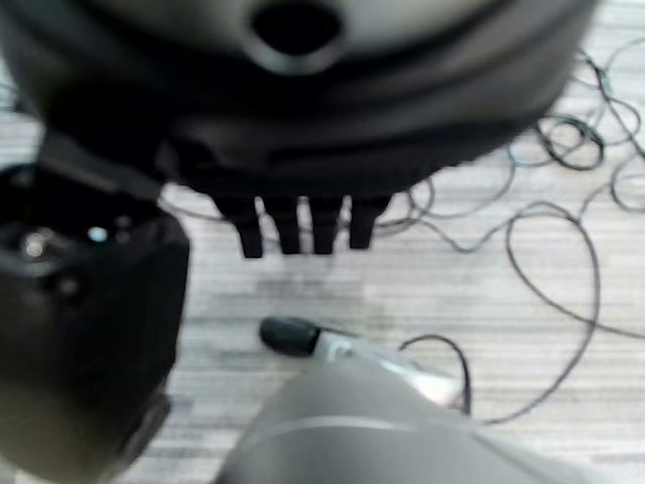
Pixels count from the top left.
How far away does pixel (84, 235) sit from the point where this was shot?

7.5 cm.

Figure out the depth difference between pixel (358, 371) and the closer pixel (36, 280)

9.2 cm.

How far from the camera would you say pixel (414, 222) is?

57.6 cm.

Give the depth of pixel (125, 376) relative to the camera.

9.0 cm.

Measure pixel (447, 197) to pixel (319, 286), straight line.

30.1 cm.

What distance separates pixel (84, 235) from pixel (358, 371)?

13.0 cm.

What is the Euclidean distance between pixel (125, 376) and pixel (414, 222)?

54.9 cm.

